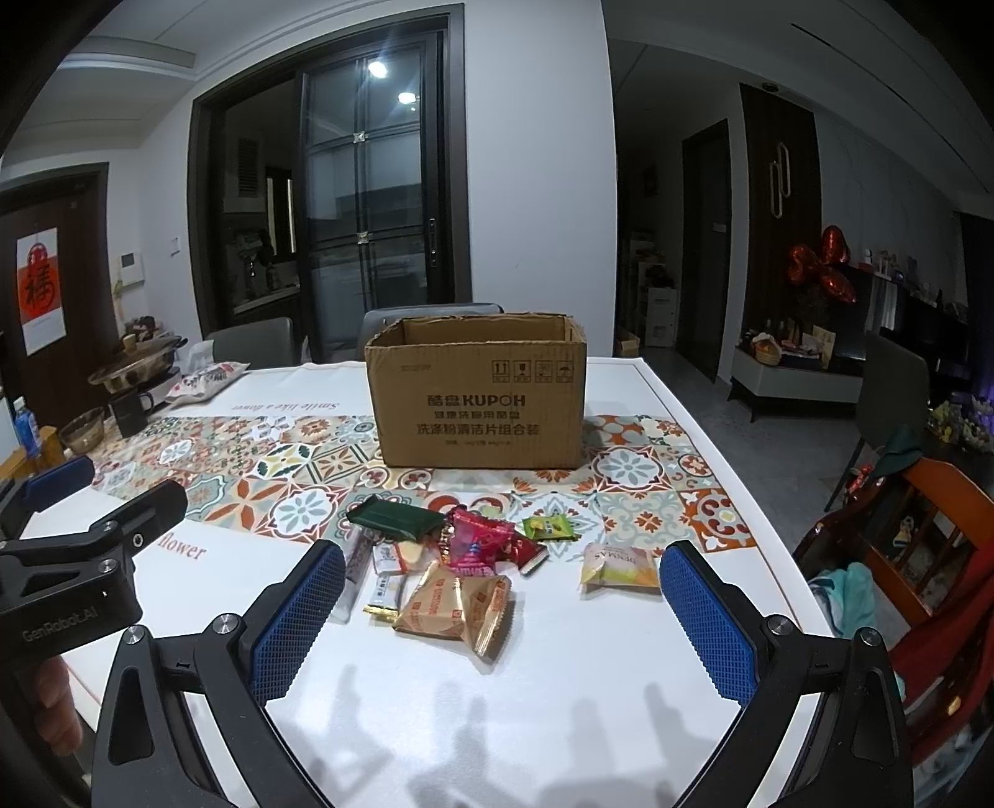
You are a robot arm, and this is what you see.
### To set a block down between the pale yellow packet at (621, 567) and the dark green pouch in the image, which side of the pale yellow packet at (621, 567) should it go on, right or left?
left

### Cutting the photo along a vertical line between the pale yellow packet at (621, 567) and the dark green pouch, which half, left or right, would the pale yellow packet at (621, 567) end up in?
right

### Would a sleeve tailored to the open cardboard box at (479, 397) be too loose on the dark green pouch?
yes

